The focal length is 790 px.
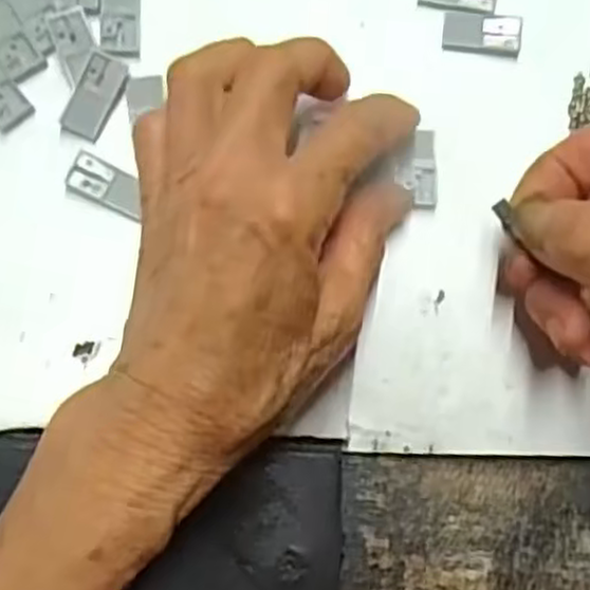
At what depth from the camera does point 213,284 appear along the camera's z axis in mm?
206

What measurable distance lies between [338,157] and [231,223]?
35 millimetres

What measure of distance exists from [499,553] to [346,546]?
51mm

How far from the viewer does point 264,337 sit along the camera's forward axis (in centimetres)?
20.9

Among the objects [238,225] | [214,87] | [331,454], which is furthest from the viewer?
[331,454]

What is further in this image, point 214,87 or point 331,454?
point 331,454

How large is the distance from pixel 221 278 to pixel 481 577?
0.14 m

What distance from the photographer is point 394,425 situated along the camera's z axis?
259 millimetres

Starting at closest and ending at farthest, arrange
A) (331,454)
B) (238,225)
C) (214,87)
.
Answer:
(238,225) < (214,87) < (331,454)

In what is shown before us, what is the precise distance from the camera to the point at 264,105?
22.2cm

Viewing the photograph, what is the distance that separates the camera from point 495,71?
277mm

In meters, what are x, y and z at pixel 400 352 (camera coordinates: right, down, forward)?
(0.035, 0.019, 0.262)

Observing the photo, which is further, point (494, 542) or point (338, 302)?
point (494, 542)

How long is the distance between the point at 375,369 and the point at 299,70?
99 mm

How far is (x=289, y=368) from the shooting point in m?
0.21

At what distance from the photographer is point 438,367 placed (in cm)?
26.0

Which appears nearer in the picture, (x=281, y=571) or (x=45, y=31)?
(x=281, y=571)

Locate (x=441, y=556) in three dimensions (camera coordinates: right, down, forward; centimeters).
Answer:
(4.8, 8.6, 26.0)

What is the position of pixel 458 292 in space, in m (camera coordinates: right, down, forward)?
(0.055, -0.001, 0.263)

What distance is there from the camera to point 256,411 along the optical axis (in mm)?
209

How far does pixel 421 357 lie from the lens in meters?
0.26

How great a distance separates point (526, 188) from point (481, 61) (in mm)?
66
